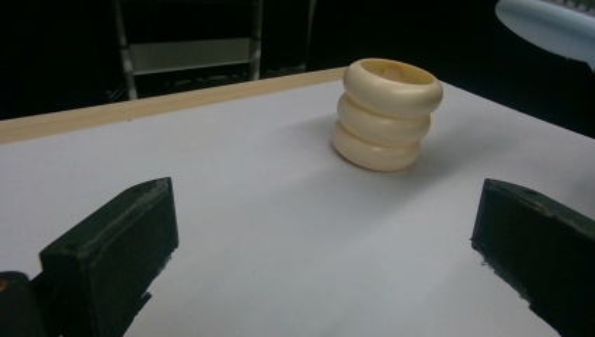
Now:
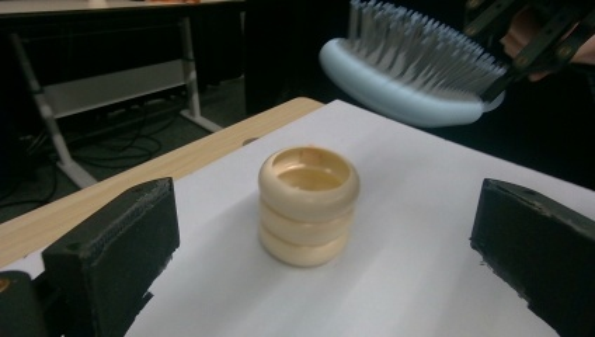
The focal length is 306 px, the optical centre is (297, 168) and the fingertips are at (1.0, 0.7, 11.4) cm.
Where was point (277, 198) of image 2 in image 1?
[363, 89]
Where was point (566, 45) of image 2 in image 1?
out of view
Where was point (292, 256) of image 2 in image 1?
[361, 155]
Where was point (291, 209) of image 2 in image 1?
[374, 100]
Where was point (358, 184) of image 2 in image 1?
[439, 92]
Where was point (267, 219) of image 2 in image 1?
[345, 117]
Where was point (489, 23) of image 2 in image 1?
out of view
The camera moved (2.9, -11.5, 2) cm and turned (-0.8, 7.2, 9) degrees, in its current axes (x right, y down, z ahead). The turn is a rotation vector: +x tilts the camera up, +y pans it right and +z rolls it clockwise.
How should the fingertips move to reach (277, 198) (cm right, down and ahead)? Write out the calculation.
Same point in image 1: (363, 89)
Lens distortion: small
With the camera's turn undone = (363, 89) rotated by (0.8, -7.2, -9) degrees = (311, 80)
Parallax in y = 80 - 198 = -118 px
Pixels from centre = 80 - 168 = -88 px
Depth = (focal length * move down - pixels from centre * move ahead) / parallax = (306 * (-11.5) - (-88) * 2) / (-118) = (-3519 - (-176)) / (-118) = -3343 / (-118) = 28.3 cm
Right of the camera = (x - centre x) * depth / focal length = (277 - 297) * 28.3 / 306 = -1.8 cm
Down from the camera = (y - centre y) * depth / focal length = (198 - 168) * 28.3 / 306 = 2.8 cm
Offset = (right, down, depth) - fingertips = (-1.8, 2.8, 28.3) - (1.0, 0.7, 11.4) = (-2.8, 2.1, 16.9) cm
Between the fingers? no
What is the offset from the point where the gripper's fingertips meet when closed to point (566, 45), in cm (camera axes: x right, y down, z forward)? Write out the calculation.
Same point in image 1: out of view, so can't triangulate
Depth by eye: about 19.1 cm
Right of the camera: about 16.9 cm
Down from the camera: about -7.8 cm
Offset = (right, down, depth) - fingertips = (16.9, -7.8, 19.1) - (1.0, 0.7, 11.4) = (15.9, -8.5, 7.7) cm
Between the fingers? no
